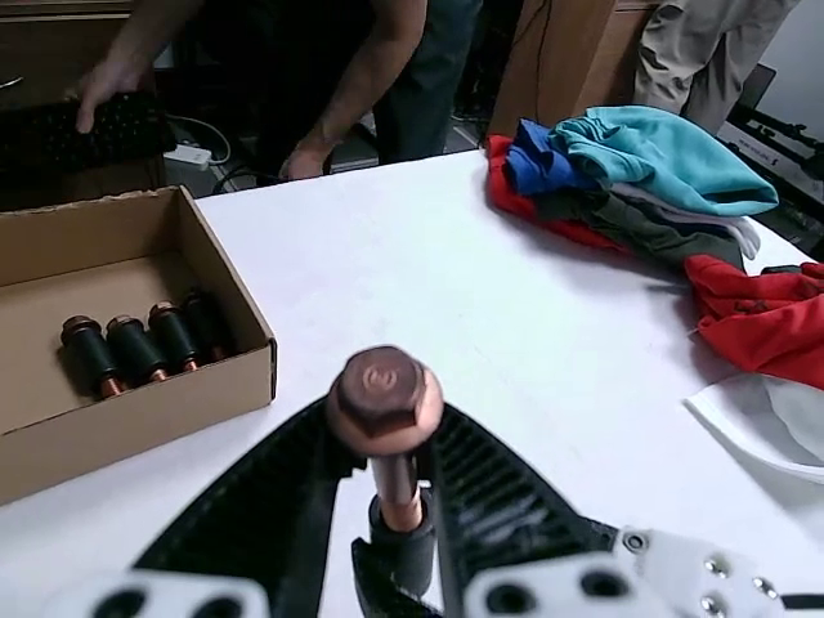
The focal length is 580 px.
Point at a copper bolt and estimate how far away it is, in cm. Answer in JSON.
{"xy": [384, 402], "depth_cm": 11.1}
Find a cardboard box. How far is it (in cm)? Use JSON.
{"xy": [104, 258], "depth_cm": 40.9}
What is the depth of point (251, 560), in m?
0.083
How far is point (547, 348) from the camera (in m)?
0.420
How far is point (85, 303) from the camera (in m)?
0.386
